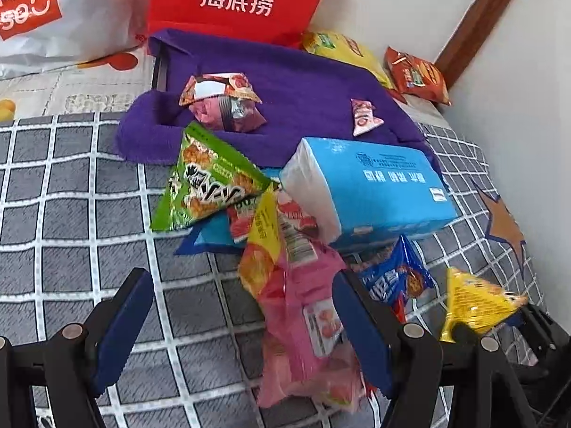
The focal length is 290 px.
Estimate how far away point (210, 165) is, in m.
0.179
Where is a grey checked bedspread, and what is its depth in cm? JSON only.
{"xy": [13, 227], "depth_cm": 16.9}
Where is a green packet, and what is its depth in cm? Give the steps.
Location: (206, 185)
Endpoints: (178, 229), (234, 148)
Apparent span = sqrt((234 - 178)**2 + (229 - 148)**2) = 98 px
True span ~ 6.7 cm
Distance from the camera = focal length * true span / apparent span = 290 * 6.7 / 98 = 19.8 cm
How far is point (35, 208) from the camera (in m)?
0.182
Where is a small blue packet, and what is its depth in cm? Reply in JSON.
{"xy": [395, 279], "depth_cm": 19.0}
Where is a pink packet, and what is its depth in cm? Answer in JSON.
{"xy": [305, 341], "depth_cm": 12.6}
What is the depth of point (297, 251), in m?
0.153
